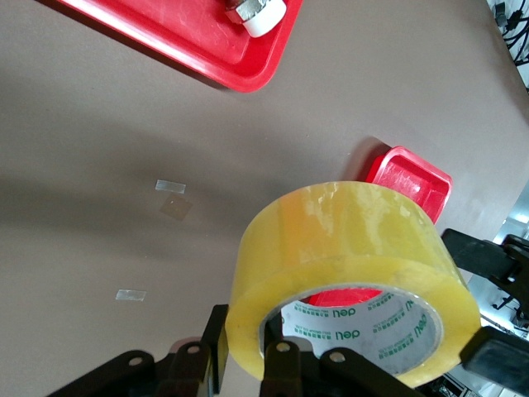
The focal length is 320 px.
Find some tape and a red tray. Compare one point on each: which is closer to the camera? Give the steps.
Tape: pixel (336, 235), depth ≈ 11.9 cm
Red tray: pixel (192, 32), depth ≈ 29.2 cm
Depths: 11.9 < 29.2
Closer to the camera: tape
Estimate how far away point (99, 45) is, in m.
0.26
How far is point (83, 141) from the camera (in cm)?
27.7
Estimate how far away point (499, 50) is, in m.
0.60
